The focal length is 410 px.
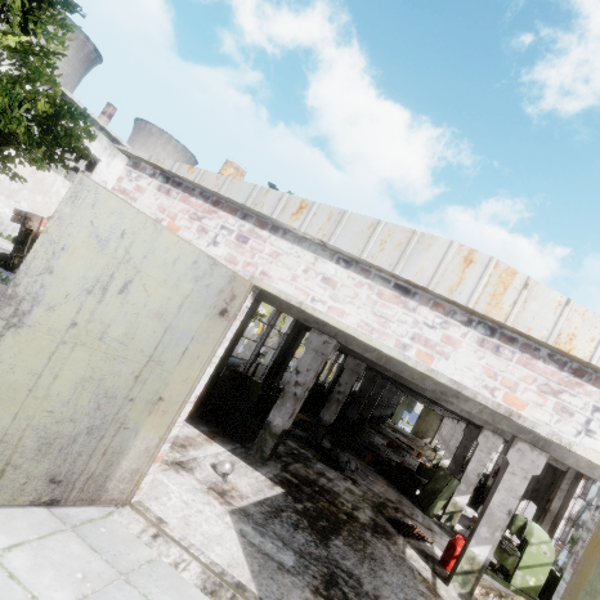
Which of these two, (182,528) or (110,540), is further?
(182,528)

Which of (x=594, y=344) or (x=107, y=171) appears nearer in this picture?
(x=594, y=344)

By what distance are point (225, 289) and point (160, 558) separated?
385 centimetres

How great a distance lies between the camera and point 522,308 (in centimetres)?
513

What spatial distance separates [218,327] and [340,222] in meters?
2.45

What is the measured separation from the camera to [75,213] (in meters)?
4.61

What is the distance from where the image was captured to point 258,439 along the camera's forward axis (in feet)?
37.8

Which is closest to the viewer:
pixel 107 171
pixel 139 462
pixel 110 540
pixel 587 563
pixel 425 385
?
pixel 587 563

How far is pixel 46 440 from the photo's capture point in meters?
5.15

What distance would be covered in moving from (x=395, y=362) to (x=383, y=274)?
554 centimetres

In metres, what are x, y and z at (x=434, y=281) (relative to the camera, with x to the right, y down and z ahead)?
(1.86, -0.25, 5.55)

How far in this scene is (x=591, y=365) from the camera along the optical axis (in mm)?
4782

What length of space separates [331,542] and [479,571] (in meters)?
3.82

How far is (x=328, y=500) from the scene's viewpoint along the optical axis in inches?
434

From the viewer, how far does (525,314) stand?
5.09m

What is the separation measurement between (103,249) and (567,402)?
590 centimetres

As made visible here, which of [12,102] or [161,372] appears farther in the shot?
[12,102]

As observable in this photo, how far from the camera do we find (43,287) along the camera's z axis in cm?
462

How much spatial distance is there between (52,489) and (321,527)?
5.81 m

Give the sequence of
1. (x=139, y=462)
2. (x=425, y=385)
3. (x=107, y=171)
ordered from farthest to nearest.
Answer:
(x=107, y=171), (x=425, y=385), (x=139, y=462)

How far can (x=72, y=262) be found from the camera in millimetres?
4741

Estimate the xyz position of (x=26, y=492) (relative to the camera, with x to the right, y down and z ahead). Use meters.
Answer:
(-3.32, 2.37, 5.17)

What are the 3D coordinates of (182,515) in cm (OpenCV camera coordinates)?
(-191, 355, 674)
